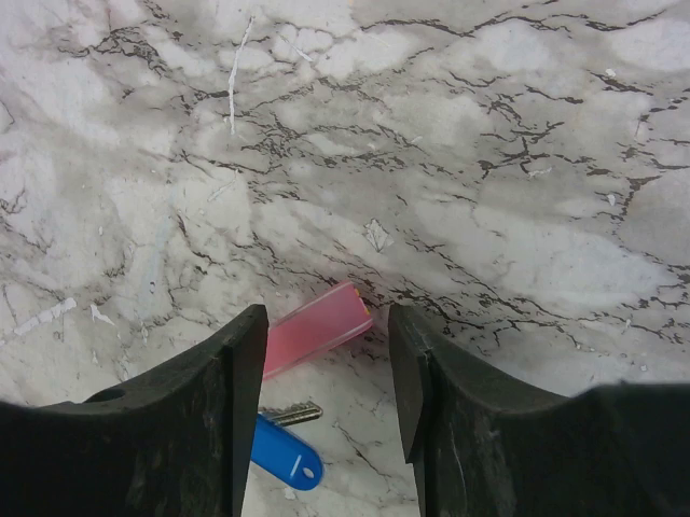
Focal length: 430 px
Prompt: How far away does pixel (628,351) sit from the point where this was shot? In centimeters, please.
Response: ~12.7 cm

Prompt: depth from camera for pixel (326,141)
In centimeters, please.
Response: ~15.4 cm

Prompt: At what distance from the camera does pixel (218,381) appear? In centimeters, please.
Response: ~8.8 cm

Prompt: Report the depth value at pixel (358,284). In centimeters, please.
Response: ~15.7 cm

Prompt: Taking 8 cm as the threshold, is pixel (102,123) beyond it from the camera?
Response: yes

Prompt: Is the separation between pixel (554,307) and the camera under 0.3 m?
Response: yes

